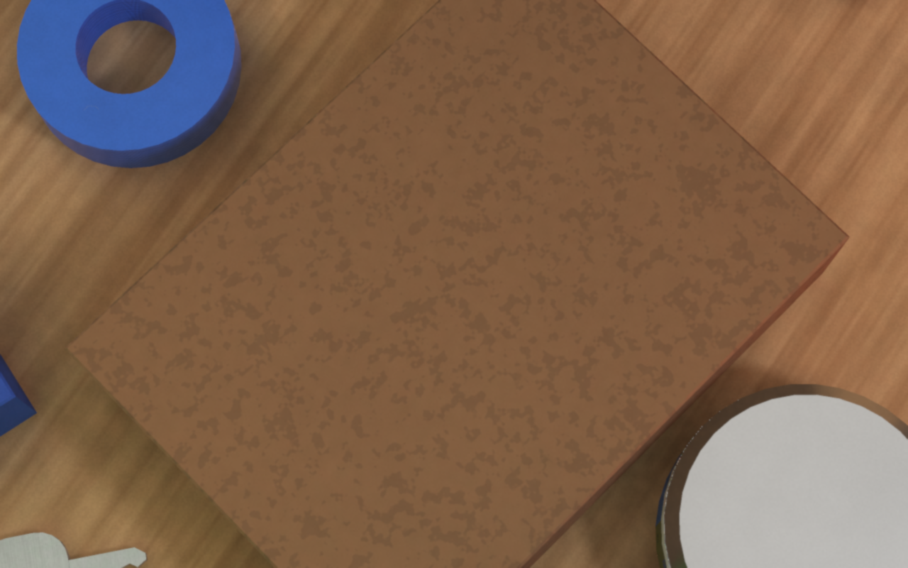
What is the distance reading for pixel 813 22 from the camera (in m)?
0.635

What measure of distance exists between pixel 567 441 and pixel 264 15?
0.598 ft

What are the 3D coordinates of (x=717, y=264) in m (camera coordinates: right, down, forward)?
(0.077, -0.006, 0.568)

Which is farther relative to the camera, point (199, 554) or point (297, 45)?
point (297, 45)

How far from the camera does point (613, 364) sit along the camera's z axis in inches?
22.09

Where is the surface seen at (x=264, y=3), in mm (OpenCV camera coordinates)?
(-62, -92, 638)

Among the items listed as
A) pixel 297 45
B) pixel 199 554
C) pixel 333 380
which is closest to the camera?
pixel 333 380

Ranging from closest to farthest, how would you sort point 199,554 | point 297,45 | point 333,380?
point 333,380
point 199,554
point 297,45

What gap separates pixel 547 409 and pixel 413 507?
0.156 feet

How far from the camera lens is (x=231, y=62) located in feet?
2.012

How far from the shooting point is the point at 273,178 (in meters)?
0.575

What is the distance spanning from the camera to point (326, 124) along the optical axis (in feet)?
1.898

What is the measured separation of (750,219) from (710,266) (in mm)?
19

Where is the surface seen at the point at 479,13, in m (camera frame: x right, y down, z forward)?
(0.008, -0.082, 0.586)

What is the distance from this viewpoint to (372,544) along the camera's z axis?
550 mm

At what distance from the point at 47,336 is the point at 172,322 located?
0.219ft

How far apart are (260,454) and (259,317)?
0.040 m

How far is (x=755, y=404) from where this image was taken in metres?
0.571

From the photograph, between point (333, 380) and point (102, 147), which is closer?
point (333, 380)

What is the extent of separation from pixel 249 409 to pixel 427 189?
0.083m

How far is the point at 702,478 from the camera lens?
56.6 centimetres

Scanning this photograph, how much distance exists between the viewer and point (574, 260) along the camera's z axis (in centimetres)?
56.8
